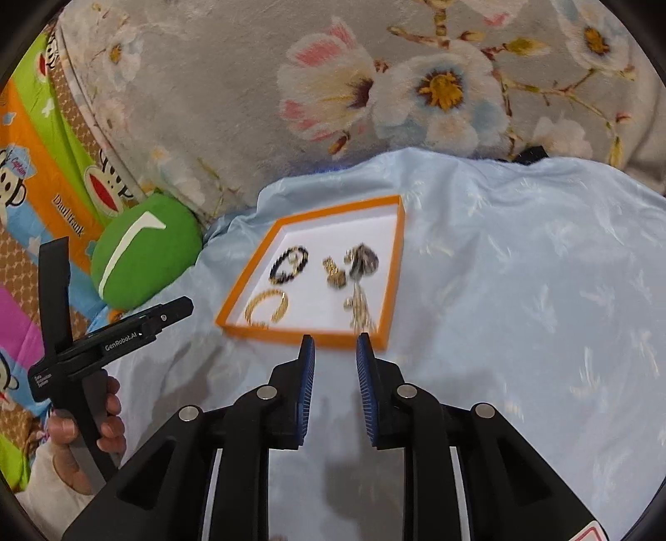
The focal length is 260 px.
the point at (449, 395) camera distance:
0.163 meters
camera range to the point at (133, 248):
0.484 meters
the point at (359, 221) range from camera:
0.364 meters
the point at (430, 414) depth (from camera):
0.064 meters
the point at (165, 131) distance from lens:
0.395 meters
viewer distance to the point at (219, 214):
0.583 meters
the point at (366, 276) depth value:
0.286 meters
